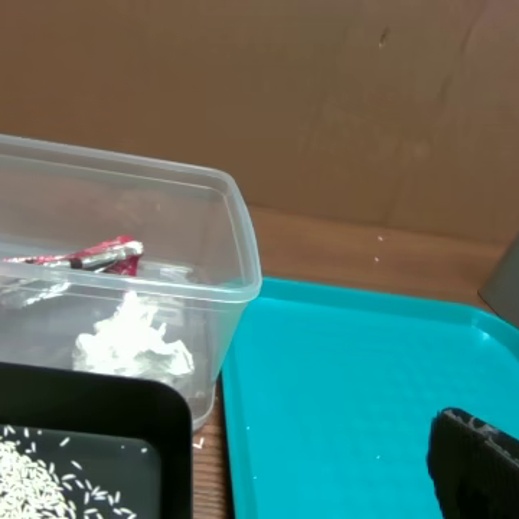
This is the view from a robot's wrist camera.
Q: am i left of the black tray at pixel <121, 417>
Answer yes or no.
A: no
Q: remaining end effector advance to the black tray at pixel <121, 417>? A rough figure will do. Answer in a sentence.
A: For the fingertips to be even with the black tray at pixel <121, 417>, the arm must advance 14 cm.
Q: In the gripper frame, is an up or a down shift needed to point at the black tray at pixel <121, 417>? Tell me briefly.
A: It's down in the gripper's frame.
